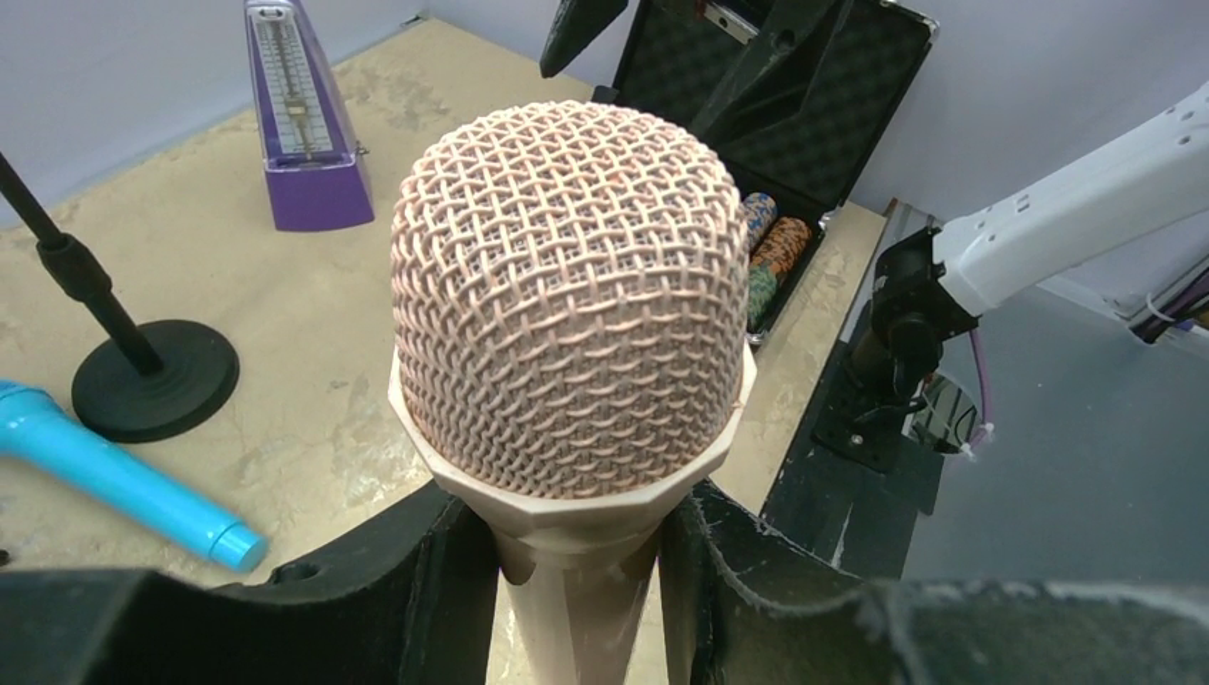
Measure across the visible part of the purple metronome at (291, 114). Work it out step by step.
Actual span ≈ 7.0 cm
Edges: (260, 119), (343, 107)
Span in pixels = √((343 − 260)² + (119 − 107)²) = 84 px
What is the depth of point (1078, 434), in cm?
57.8
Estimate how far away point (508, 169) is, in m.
0.07
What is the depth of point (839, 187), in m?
0.67
